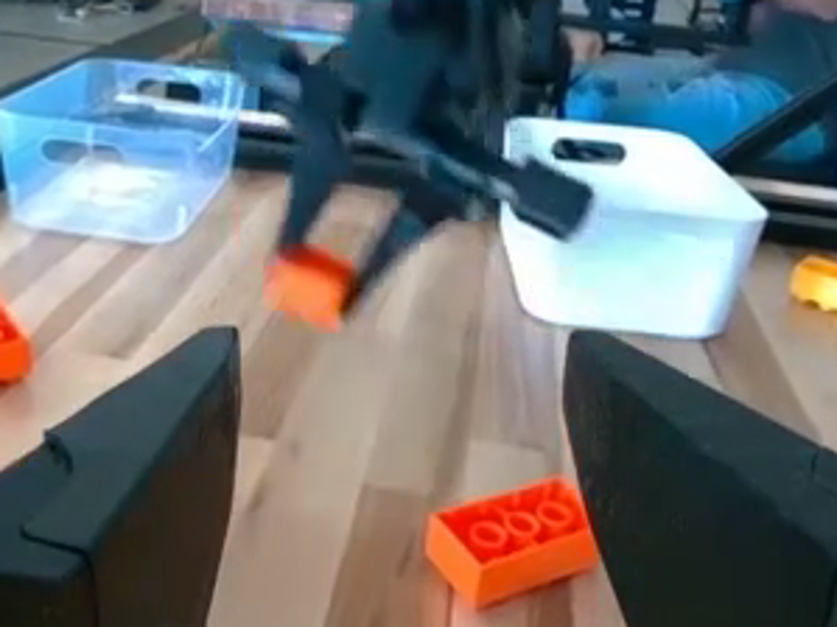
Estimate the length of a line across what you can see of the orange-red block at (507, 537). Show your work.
Physical size ≈ 3.6 cm
Endpoints: (495, 499), (525, 592)
Size in the image = √((525 - 495)² + (592 - 499)²) = 98 px
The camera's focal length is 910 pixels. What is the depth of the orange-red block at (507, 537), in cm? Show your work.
Depth = focal length × physical size / size in the image = 910 × 3.6 / 98 = 33.4 cm
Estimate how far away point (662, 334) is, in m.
0.56
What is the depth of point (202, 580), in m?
0.09
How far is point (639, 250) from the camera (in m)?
0.54
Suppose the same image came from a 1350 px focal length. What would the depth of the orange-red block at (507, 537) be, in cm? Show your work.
Depth = focal length × physical size / size in the image = 1350 × 3.6 / 98 = 49.6 cm
